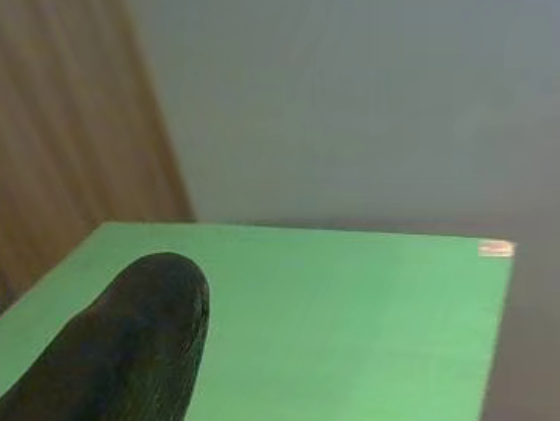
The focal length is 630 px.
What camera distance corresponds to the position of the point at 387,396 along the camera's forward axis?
0.426 m

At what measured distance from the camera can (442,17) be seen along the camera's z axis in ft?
1.597

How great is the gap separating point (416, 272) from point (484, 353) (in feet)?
0.358

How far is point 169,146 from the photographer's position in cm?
64.6

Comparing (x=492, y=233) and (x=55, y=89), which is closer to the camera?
(x=492, y=233)

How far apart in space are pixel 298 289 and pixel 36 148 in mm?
495

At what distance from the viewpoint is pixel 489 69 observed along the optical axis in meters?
0.497

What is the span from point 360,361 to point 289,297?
10.3 cm

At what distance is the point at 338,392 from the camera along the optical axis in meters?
0.439

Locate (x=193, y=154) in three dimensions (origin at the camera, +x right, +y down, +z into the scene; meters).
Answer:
(-0.083, -0.054, 0.641)

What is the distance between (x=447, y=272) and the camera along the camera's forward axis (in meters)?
0.522

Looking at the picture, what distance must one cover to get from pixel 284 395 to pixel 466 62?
0.968 feet

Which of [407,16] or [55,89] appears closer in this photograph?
[407,16]

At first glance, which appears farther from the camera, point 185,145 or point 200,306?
point 185,145

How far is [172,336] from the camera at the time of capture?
0.280ft

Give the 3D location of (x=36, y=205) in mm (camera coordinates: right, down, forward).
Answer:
(-337, -5, 932)

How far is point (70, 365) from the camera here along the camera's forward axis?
0.069 metres

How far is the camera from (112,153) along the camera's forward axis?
84.8 cm

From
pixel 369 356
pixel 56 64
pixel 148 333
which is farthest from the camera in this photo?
pixel 56 64

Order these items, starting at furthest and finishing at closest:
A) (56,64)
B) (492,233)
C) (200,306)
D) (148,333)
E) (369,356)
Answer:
1. (56,64)
2. (492,233)
3. (369,356)
4. (200,306)
5. (148,333)

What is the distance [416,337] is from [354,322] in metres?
0.053

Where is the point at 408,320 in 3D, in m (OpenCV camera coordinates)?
(0.101, 0.087, 0.485)

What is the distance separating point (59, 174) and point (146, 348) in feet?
2.832
